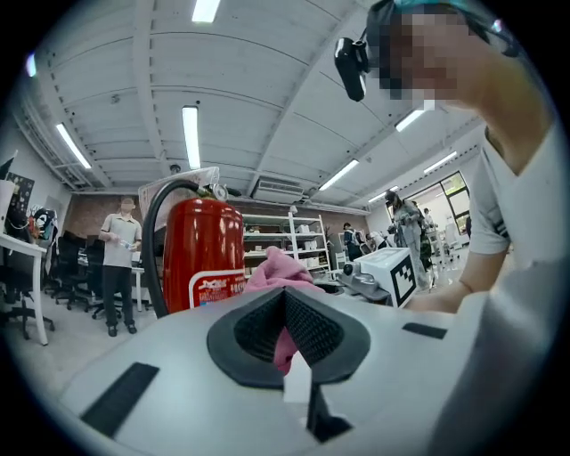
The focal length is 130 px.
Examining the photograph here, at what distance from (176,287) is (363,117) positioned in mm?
3113

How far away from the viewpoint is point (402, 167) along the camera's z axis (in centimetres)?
323.9

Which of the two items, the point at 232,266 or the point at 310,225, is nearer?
the point at 232,266

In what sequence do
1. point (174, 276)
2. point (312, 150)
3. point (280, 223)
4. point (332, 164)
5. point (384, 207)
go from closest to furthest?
point (174, 276), point (312, 150), point (332, 164), point (280, 223), point (384, 207)

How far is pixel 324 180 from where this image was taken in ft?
12.377

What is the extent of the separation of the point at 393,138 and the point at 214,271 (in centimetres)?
390.8

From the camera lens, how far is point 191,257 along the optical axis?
0.140 metres

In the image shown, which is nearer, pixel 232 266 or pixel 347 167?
pixel 232 266

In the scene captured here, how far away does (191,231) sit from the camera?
0.150 meters

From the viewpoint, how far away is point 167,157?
2090 millimetres

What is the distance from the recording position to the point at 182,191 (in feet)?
0.659

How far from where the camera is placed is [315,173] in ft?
11.246

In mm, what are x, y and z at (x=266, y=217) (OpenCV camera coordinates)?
(-433, -192, 3162)

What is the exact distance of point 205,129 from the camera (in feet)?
5.930

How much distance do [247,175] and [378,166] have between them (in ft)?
12.216

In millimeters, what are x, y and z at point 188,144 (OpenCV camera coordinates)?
(-1500, -1263, 1632)

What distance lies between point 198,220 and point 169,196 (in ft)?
0.324
